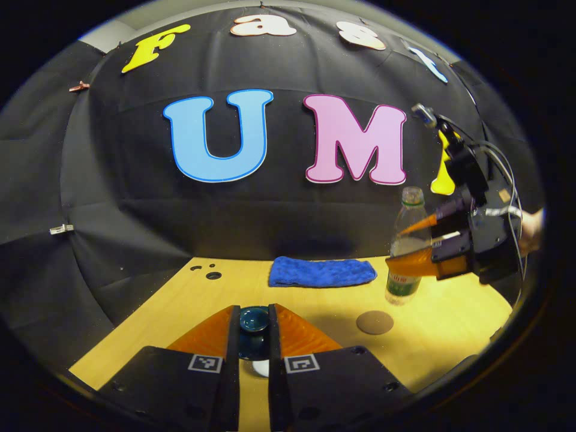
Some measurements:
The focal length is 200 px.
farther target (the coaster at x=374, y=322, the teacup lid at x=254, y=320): coaster
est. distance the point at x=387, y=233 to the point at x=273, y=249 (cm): 42.7
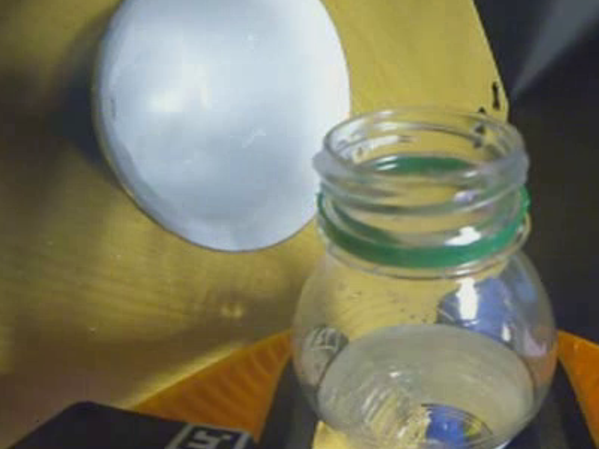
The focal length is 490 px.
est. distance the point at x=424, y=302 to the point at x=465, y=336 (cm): 1.2
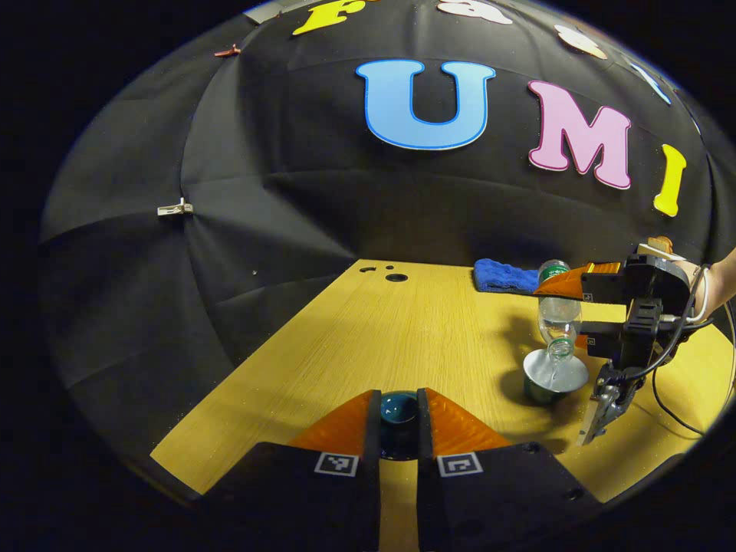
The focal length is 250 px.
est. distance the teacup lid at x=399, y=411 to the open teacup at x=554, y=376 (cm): 20.2
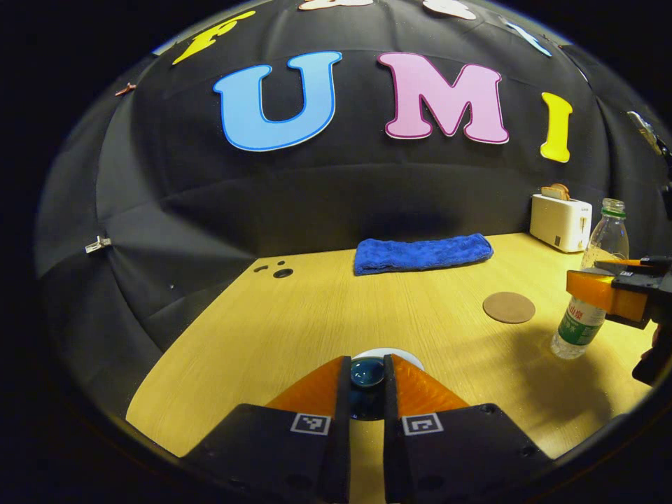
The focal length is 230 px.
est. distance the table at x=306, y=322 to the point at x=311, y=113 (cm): 50.7
